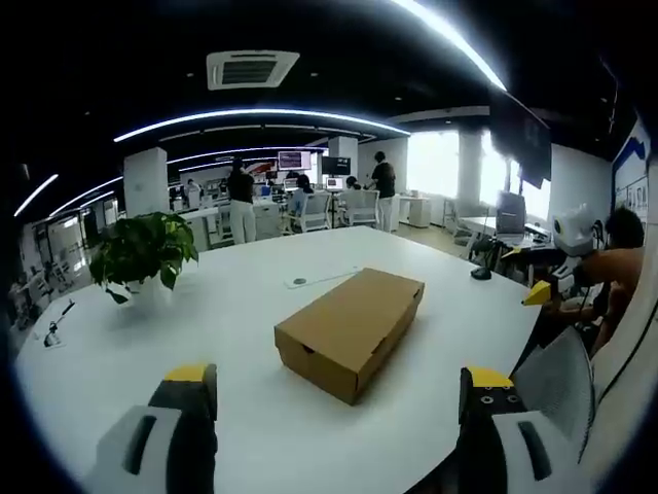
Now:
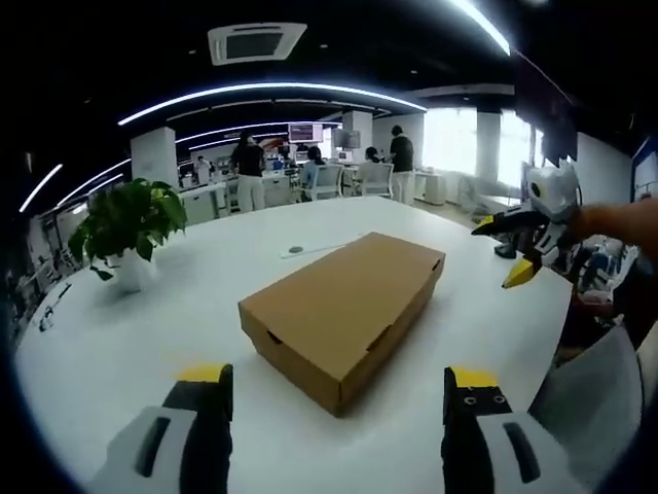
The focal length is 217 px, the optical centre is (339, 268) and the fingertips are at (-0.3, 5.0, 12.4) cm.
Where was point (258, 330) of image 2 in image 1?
[291, 346]
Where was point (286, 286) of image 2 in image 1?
[308, 314]
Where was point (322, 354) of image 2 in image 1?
[343, 357]
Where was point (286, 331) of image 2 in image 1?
[316, 345]
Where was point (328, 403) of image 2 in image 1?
[345, 394]
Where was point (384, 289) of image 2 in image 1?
[379, 314]
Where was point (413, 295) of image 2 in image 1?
[400, 316]
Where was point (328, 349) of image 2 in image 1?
[346, 354]
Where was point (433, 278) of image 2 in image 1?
[415, 303]
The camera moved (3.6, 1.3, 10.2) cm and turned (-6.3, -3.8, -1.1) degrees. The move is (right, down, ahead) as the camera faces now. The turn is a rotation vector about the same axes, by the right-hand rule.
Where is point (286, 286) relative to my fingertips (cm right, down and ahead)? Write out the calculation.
Same point in image 1: (308, 314)
Lens distortion: small
Without the rotation = (308, 314) rotated by (6.3, 3.8, 1.1) degrees = (322, 289)
Parallax in x = 322 - 286 = 36 px
Pixels from centre = 322 - 339 = -17 px
Depth = (focal length * move right - pixels from centre * move ahead) / parallax = (217 * 3.6 - (-17) * 10.2) / 36 = (781.2 - (-173.4)) / 36 = 954.6 / 36 = 26.5 cm
Right of the camera = (x - centre x) * depth / focal length = (286 - 339) * 26.5 / 217 = -6.5 cm
Down from the camera = (y - centre y) * depth / focal length = (286 - 268) * 26.5 / 217 = 2.2 cm
Offset = (right, down, depth) - fingertips = (-6.5, 2.2, 26.5) - (-0.3, 5.0, 12.4) = (-6.2, -2.8, 14.1) cm
Would the fingertips close on that exact spot? no
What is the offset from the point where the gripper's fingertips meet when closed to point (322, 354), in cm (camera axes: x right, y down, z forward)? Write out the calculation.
Same point in image 1: (343, 357)
Lens distortion: small
Without the rotation = (343, 357) rotated by (6.3, 3.8, 1.1) degrees = (356, 331)
Parallax in x = 356 - 322 = 34 px
Pixels from centre = 356 - 339 = 17 px
Depth = (focal length * move right - pixels from centre * move ahead) / parallax = (217 * 3.6 - 17 * 10.2) / 34 = (781.2 - 173.4) / 34 = 607.8 / 34 = 17.9 cm
Right of the camera: about -1.5 cm
Down from the camera: about 7.5 cm
Offset = (right, down, depth) - fingertips = (-1.5, 7.5, 17.9) - (-0.3, 5.0, 12.4) = (-1.2, 2.5, 5.5) cm
Would the fingertips close on that exact spot? no
